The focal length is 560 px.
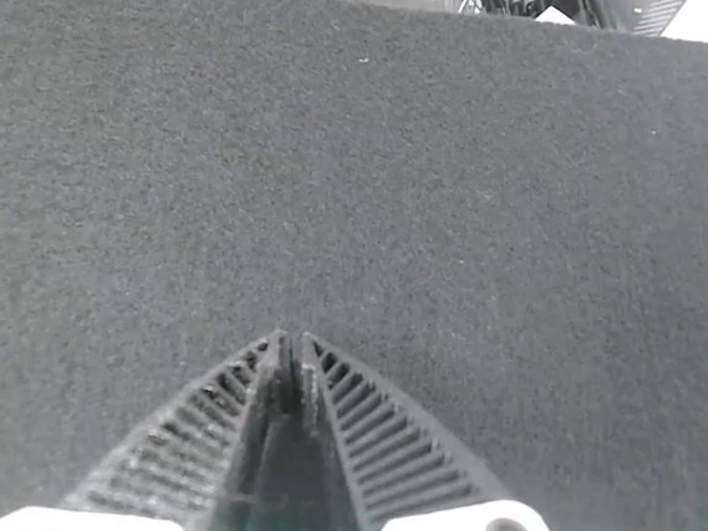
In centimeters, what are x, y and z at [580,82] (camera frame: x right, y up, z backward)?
(6.7, 5.4, -17.0)

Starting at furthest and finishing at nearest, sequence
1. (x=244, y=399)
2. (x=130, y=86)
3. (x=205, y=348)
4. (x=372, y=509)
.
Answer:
(x=130, y=86), (x=205, y=348), (x=244, y=399), (x=372, y=509)

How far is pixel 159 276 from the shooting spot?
5.38 inches

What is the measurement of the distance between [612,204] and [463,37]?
0.220 ft

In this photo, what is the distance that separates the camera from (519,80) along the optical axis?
0.556ft

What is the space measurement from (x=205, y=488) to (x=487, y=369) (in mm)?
72

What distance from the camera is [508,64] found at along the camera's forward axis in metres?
0.17

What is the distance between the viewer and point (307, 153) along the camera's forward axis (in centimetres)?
15.4

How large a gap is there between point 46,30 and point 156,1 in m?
0.03

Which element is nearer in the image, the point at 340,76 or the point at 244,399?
the point at 244,399

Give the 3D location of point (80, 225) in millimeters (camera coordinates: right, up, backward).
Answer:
(-69, 10, -141)

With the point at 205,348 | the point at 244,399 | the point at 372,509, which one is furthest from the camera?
the point at 205,348

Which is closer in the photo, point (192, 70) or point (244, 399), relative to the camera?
point (244, 399)

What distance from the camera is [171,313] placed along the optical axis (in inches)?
5.23

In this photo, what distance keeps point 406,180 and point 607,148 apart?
5.8cm

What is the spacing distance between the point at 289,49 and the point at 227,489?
5.07 inches

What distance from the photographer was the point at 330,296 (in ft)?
0.45

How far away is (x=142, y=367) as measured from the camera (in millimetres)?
127

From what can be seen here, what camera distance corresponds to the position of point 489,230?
0.486ft

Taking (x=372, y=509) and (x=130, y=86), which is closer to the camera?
(x=372, y=509)

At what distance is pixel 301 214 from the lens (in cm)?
14.7

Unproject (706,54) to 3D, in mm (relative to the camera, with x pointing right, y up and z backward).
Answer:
(108, 65, -178)

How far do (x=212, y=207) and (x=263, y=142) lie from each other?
0.95 inches
